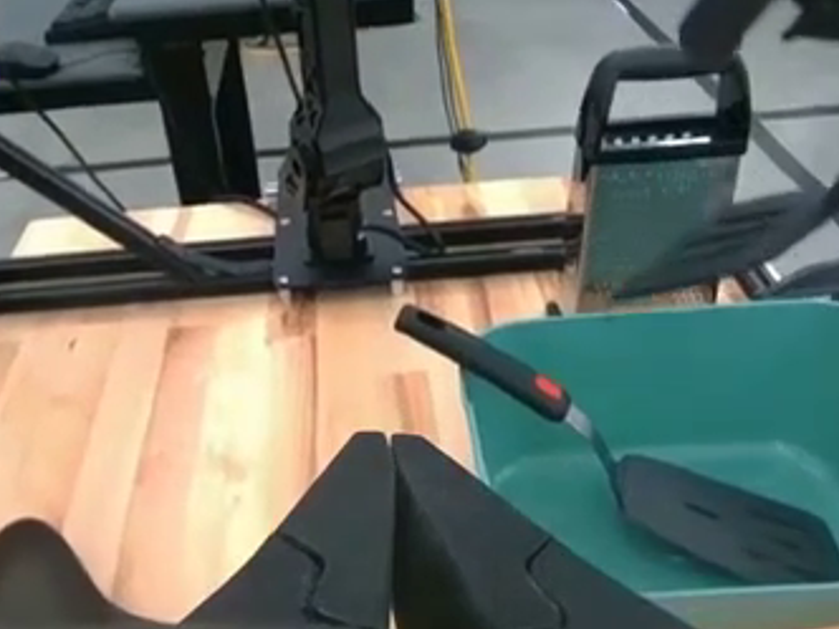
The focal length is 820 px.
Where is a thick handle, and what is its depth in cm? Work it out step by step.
Location: (448, 339)
Edge pixels: (400, 311), (568, 410)
Apparent span = sqrt((568 - 400)^2 + (410 - 311)^2) = 195 px
Physical span: about 11.8 cm
Distance from the camera = focal length * physical span / apparent span = 820 * 11.8 / 195 = 49.6 cm
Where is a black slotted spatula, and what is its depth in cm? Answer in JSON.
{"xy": [759, 539], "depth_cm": 50.3}
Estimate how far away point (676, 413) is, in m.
0.57
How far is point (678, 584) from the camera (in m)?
0.50
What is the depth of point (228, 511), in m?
0.59
